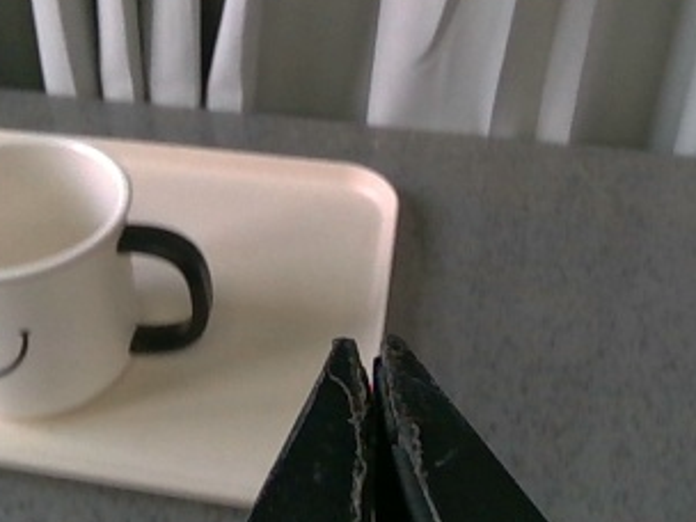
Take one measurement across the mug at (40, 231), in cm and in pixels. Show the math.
Actual size: about 12.1 cm
Endpoints: (6, 143), (102, 390)
Size in pixels = sqrt((102 - 6)^2 + (390 - 143)^2) = 265 px
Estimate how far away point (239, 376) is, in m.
0.411
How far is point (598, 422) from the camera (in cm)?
39.0
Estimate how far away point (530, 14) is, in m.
0.512
